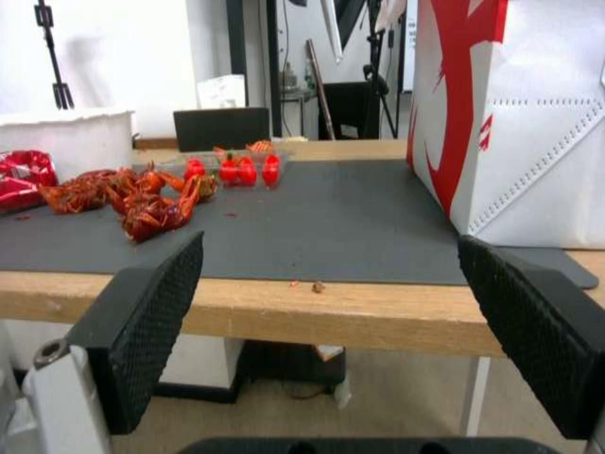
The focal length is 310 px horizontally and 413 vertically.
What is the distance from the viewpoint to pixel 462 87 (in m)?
0.295

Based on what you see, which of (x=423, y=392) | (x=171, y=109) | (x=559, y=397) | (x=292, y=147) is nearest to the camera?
(x=559, y=397)

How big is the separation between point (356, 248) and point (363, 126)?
225.0cm

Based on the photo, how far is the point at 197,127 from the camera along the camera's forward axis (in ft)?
2.629

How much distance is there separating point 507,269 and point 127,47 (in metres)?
1.051

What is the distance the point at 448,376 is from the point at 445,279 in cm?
118.8

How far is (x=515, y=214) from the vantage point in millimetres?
276

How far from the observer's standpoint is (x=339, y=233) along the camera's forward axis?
0.338 metres

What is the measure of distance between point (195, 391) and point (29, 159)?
93.7 centimetres

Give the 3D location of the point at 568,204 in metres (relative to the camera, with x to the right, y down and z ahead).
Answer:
(0.228, -0.015, 0.266)

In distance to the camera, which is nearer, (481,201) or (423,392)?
(481,201)

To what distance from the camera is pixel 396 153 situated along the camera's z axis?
0.657m

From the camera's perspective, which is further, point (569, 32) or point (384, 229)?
point (384, 229)

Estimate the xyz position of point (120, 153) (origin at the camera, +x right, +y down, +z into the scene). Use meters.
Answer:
(-0.358, -0.109, 0.597)

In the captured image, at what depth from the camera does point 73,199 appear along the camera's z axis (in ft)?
1.436

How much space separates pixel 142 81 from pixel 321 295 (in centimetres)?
88.9

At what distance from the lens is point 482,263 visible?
0.353 feet

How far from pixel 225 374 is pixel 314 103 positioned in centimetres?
204.9

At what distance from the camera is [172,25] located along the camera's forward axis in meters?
0.848

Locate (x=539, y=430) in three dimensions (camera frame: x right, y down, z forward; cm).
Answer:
(78.3, 50.7, 102.8)

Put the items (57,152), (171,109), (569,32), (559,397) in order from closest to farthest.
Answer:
(559,397) → (569,32) → (57,152) → (171,109)

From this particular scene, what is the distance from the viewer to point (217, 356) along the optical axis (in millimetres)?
1163

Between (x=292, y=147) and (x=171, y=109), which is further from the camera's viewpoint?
(x=171, y=109)
